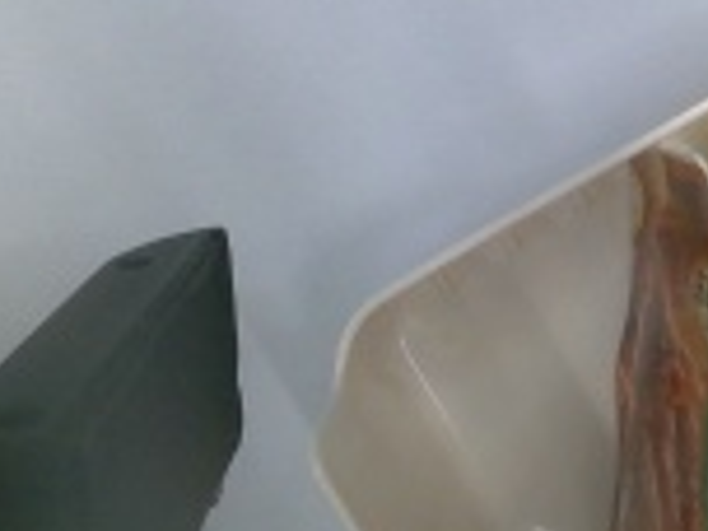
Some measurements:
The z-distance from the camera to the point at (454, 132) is 32.2 centimetres.
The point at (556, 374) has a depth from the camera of 32.5 centimetres.
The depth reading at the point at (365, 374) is 30.6 centimetres.
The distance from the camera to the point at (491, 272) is 32.3 centimetres.
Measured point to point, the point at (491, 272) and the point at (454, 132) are 4.6 centimetres apart.
